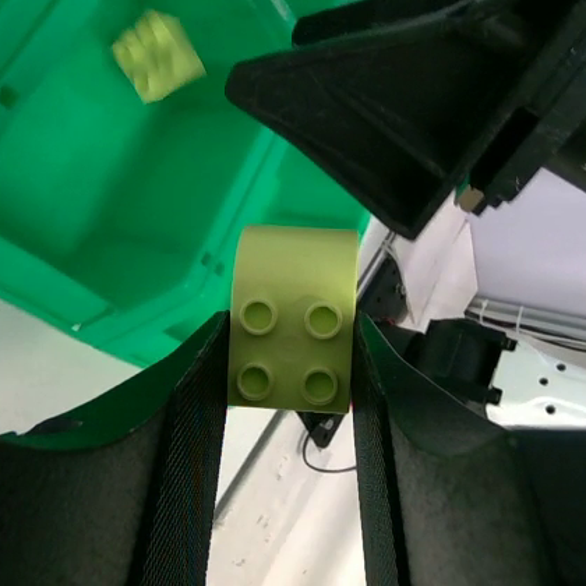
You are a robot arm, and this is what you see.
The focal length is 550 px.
**Scanning the image column by column from left to right, which do you reach first, the yellow-green lego at (293, 300) or the pale yellow-green studded plastic brick at (154, 52)?
A) the yellow-green lego
B) the pale yellow-green studded plastic brick**
B

**If the picture were reflected across its vertical centre line, is the yellow-green lego at (293, 300) then to the right or left of the pale yellow-green studded plastic brick at (154, 52)?
A) left
B) right**
A

